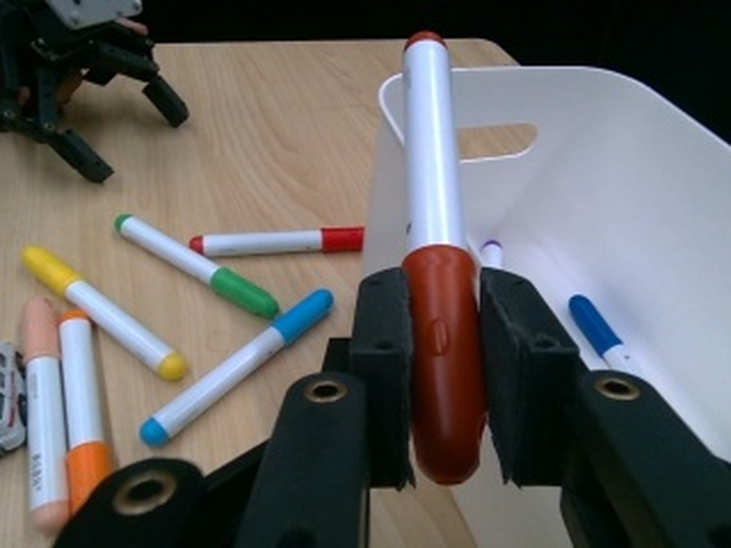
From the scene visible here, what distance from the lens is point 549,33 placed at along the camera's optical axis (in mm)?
1457

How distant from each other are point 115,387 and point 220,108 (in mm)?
296

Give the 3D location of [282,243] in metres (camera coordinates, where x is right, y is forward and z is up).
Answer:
(-0.058, 0.354, 0.022)

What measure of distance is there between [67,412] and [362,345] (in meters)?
0.24

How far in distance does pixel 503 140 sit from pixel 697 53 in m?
1.21

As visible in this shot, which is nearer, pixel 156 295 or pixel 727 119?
pixel 156 295

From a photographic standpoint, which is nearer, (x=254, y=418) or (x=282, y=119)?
(x=254, y=418)

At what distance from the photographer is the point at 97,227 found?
35.9 cm

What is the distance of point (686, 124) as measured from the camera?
0.27m

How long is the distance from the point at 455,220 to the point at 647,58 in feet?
5.31

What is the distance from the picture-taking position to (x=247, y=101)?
0.49 m

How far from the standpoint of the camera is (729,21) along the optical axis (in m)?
1.23

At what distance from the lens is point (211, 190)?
40.0cm

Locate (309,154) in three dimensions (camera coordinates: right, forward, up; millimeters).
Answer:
(-49, 449, 107)

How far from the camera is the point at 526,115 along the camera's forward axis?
306 millimetres

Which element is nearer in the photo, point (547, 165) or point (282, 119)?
point (547, 165)

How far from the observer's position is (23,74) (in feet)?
1.18

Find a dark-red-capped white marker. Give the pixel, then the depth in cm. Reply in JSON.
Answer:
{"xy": [435, 215], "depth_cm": 12.3}
